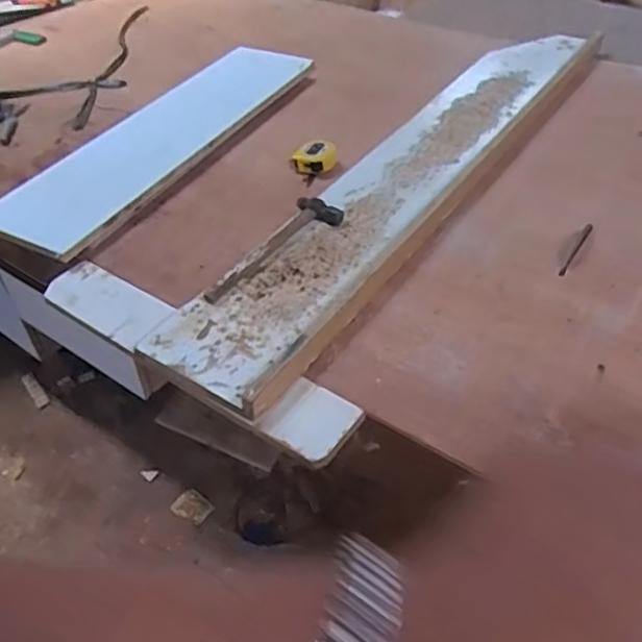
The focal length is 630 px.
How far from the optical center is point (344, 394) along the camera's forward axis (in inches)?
33.05

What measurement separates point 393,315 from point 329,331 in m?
0.111

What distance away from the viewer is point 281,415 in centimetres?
81.5

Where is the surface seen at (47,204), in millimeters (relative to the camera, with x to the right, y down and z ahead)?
(-501, -213, 1163)

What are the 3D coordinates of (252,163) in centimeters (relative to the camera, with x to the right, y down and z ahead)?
(-13.7, -31.8, 127.7)

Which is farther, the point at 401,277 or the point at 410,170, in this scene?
the point at 410,170

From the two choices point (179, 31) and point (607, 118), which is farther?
point (179, 31)

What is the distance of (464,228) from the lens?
41.58 inches

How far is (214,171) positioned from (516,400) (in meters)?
0.745

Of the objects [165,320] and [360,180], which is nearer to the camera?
[165,320]

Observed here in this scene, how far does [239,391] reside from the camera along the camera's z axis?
82.1cm

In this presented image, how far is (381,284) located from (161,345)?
1.118ft

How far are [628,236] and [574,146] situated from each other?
11.33 inches

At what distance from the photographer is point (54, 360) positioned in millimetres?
1749

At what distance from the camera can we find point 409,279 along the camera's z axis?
98.0cm

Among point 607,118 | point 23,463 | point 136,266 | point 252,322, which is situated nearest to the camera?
point 252,322

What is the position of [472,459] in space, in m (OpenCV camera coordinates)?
(0.189, 0.172, 0.792)

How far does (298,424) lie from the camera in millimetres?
791

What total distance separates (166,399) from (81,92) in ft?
2.567

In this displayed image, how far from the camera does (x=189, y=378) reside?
2.765 feet

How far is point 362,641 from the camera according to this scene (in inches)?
5.35

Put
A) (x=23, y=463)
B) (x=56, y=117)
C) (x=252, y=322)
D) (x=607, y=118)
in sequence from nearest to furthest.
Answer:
1. (x=252, y=322)
2. (x=607, y=118)
3. (x=56, y=117)
4. (x=23, y=463)

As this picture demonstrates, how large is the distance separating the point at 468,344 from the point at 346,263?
233 millimetres
